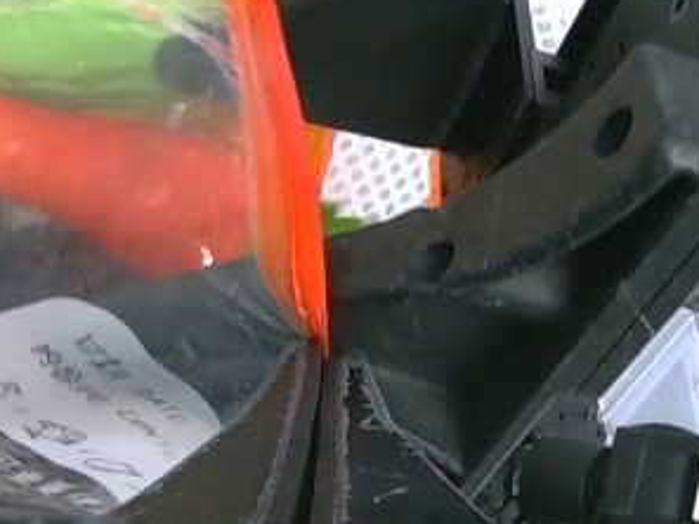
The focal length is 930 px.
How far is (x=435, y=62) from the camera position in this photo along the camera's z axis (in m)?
0.227

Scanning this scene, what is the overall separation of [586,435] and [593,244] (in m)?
0.579

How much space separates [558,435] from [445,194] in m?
0.448

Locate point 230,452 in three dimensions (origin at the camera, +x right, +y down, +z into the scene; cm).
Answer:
(-1.3, 2.0, 9.8)

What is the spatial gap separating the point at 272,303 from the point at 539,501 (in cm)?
49.8

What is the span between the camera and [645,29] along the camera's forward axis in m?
0.149

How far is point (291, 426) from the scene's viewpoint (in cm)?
10.7

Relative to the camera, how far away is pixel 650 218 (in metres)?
0.120

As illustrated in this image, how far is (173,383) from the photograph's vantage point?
0.533 ft

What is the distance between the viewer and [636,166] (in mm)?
112

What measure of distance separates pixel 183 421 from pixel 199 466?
0.074 metres

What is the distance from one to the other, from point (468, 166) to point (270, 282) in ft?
0.296

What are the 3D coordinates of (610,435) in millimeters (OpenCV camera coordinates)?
(207, 137, 728)

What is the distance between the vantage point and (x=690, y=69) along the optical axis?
0.396 ft

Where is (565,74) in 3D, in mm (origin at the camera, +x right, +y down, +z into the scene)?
(47, -41, 201)

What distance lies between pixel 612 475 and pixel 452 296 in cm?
46.8

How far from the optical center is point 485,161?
0.213 metres

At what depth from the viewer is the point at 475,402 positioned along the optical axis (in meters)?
0.159
